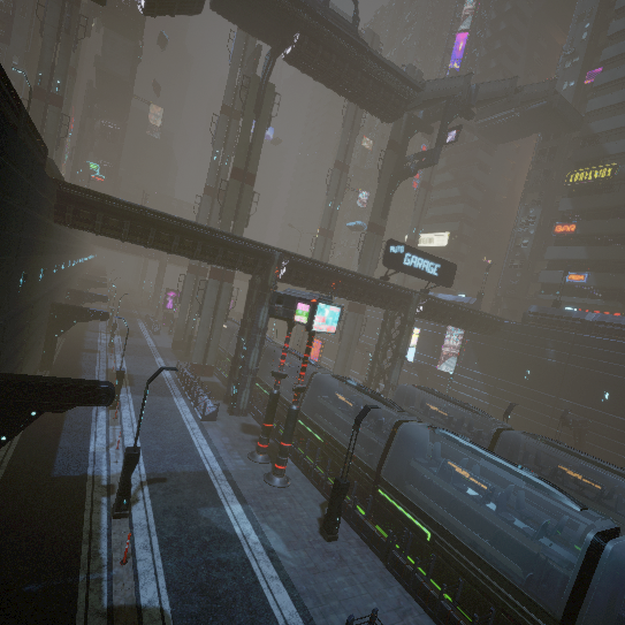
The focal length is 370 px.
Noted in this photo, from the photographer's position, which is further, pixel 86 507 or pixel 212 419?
pixel 212 419

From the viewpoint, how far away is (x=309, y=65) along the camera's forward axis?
31.3 metres

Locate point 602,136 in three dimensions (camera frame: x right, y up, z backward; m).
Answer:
(33.89, 20.42, -43.53)

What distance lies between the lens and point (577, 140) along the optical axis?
4862 centimetres

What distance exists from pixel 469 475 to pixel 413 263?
18128mm

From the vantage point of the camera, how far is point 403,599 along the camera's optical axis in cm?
1212

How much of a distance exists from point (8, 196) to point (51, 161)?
15575mm

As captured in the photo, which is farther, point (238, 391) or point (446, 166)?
point (446, 166)

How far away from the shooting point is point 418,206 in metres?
57.6

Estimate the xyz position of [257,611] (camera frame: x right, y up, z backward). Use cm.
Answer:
(-162, -881, -1040)

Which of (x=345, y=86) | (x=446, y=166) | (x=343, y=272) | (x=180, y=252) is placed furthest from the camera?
(x=446, y=166)

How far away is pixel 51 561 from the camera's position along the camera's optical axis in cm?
1063

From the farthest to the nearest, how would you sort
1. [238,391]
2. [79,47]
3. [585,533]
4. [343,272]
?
[79,47] → [343,272] → [238,391] → [585,533]

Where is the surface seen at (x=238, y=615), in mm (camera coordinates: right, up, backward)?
(-2107, -8703, -10155)

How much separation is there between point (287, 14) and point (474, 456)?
111 feet

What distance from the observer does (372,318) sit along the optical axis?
188 ft

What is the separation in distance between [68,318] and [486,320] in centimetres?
3659

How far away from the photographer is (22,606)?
9.11 metres

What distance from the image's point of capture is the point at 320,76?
3233cm

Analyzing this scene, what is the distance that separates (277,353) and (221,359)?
10.9 m

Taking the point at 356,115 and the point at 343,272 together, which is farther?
the point at 356,115

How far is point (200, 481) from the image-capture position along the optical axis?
1664 centimetres

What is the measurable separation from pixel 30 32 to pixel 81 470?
196 ft
